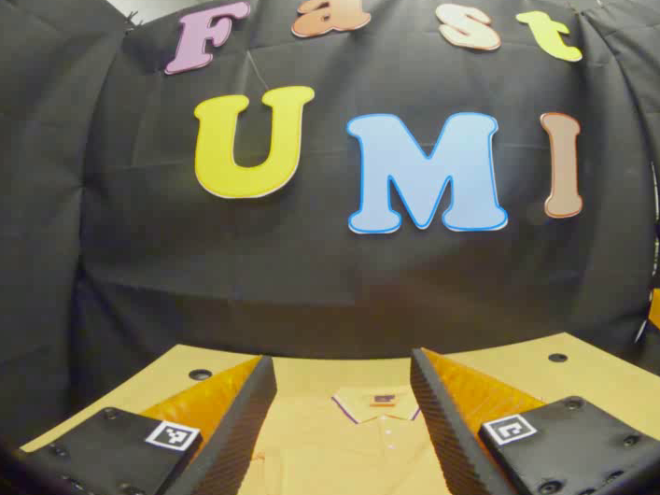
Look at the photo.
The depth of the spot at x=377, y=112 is 66.2 centimetres.
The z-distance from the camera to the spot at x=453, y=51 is 63.5 centimetres.
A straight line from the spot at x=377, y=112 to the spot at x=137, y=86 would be 84.3 centimetres long.
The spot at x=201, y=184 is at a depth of 71.8 centimetres.
